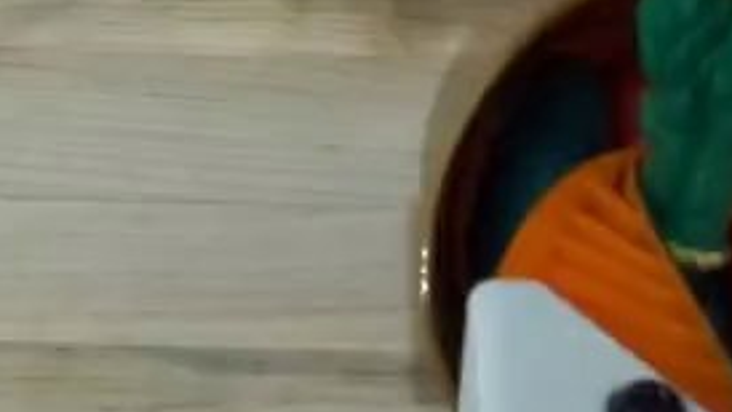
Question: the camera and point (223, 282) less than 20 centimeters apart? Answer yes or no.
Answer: No

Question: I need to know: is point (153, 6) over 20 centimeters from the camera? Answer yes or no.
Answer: Yes

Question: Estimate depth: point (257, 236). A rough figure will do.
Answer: 30 centimeters

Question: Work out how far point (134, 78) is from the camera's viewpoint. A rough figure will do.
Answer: 30 centimeters

